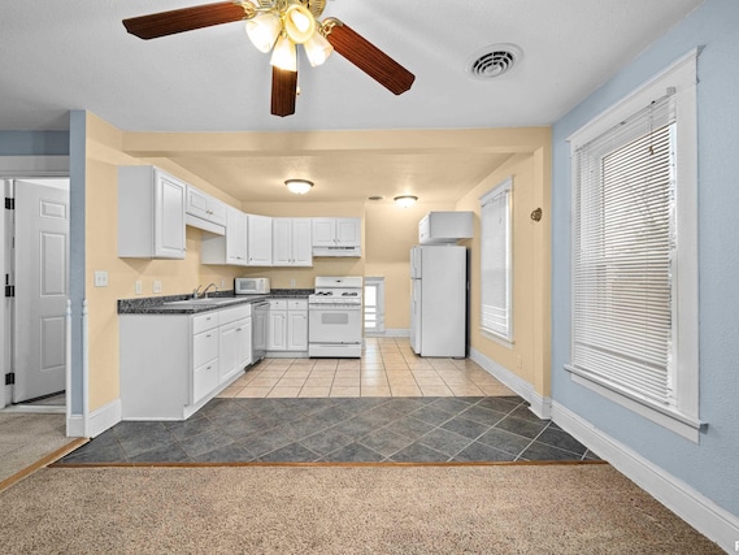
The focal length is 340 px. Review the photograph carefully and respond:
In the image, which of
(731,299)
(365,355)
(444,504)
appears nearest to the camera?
(731,299)

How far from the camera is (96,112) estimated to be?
2594 millimetres

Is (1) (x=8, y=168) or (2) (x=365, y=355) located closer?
(1) (x=8, y=168)

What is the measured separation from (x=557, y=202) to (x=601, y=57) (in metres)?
1.05

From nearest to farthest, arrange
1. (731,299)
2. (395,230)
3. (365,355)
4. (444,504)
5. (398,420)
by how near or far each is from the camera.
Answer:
(731,299) < (444,504) < (398,420) < (365,355) < (395,230)

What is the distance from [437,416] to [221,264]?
332 centimetres

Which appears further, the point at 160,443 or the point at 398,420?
the point at 398,420

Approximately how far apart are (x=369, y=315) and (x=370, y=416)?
3883 millimetres

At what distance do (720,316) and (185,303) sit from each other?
392 cm

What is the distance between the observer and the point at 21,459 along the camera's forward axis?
7.18ft

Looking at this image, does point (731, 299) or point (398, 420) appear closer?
point (731, 299)

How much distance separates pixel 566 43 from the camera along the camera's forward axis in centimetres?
190

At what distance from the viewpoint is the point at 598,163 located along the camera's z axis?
94.3 inches

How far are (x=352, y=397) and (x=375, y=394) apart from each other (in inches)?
9.7

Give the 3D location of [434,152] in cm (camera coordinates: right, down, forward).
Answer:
(56, -109, 303)

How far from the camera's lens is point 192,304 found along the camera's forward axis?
3334mm

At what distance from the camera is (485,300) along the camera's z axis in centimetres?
448

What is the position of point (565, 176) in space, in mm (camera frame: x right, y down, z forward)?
(1525, -789, 2727)

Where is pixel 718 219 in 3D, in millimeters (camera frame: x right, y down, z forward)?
(1563, -261, 1585)

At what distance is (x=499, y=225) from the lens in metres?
4.04

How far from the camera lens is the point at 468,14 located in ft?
5.47

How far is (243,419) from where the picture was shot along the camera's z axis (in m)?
2.85

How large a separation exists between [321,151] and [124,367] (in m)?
2.48
